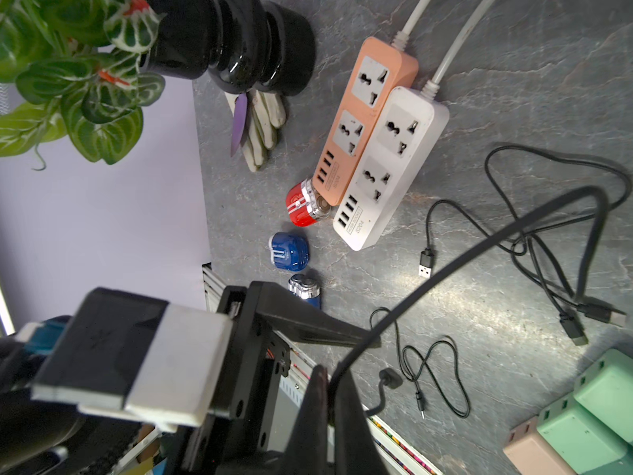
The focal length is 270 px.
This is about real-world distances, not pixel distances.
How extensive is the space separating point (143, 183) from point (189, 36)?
0.49 m

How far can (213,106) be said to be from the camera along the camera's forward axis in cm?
54.7

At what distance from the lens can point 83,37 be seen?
0.16 meters

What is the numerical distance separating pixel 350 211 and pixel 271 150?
0.665ft

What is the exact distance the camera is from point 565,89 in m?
0.17

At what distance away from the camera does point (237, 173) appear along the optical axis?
526 millimetres

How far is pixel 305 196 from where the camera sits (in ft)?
1.12

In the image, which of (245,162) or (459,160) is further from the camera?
(245,162)

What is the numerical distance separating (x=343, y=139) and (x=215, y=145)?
0.39m

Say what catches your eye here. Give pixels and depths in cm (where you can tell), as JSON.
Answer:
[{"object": "orange power strip", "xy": [365, 119], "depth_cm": 25.7}, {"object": "black cable", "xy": [479, 251]}, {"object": "red shaver", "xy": [304, 205], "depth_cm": 34.7}]

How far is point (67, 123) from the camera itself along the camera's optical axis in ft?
0.63

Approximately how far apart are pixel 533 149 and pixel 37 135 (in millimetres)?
349

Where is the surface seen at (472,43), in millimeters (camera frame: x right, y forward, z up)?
(126, 206, 146)

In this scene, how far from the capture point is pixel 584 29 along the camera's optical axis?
160 millimetres

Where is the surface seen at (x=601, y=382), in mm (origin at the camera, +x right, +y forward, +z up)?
(192, 173, -91)

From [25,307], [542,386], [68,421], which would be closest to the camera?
[68,421]

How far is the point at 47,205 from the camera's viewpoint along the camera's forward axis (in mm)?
547

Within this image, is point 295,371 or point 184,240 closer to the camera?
point 295,371
